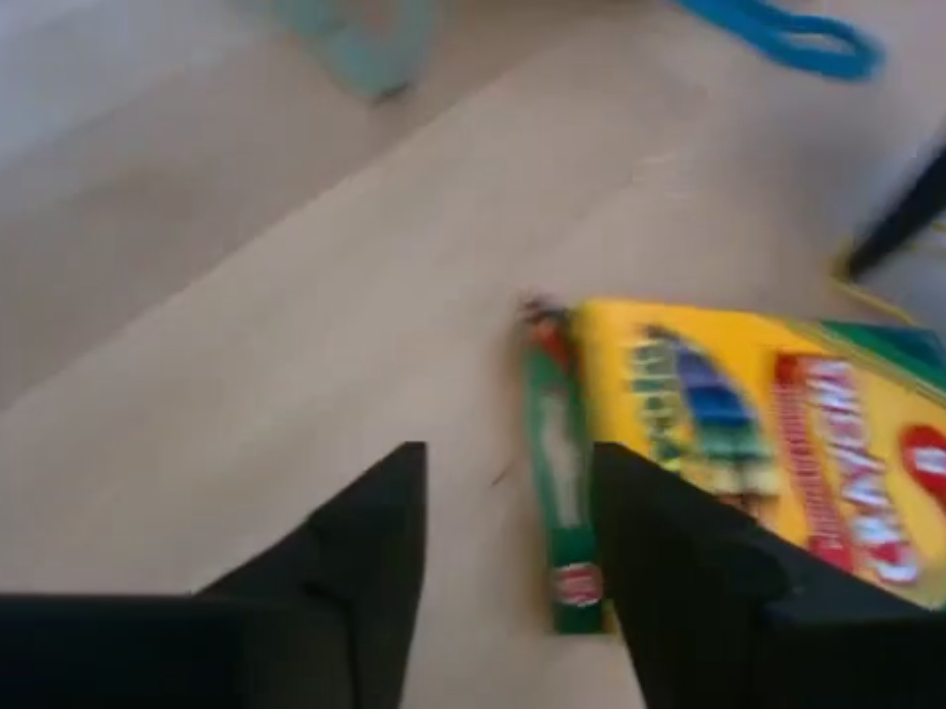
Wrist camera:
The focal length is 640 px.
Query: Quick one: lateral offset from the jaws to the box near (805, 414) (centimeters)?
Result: Right: 6.9 centimeters.
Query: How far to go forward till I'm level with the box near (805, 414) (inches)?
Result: 1.2 inches.
